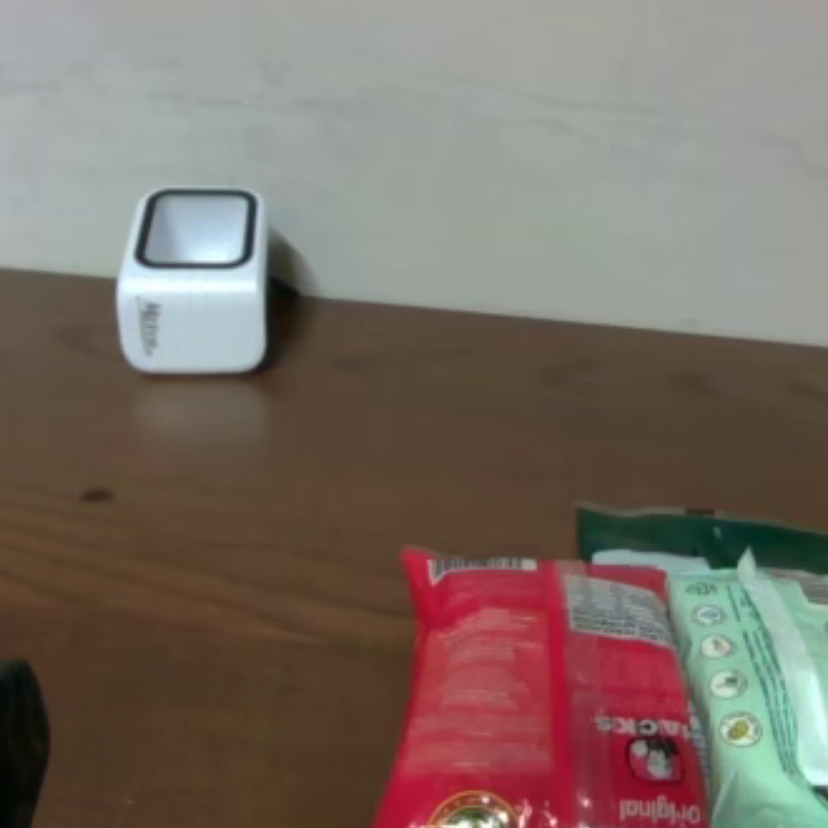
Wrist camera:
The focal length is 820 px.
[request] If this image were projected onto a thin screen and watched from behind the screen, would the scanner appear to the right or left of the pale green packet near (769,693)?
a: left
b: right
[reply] b
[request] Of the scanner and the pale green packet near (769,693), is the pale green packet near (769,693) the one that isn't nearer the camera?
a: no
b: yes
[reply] a
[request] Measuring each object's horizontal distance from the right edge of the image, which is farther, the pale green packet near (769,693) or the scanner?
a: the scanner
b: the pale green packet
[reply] a
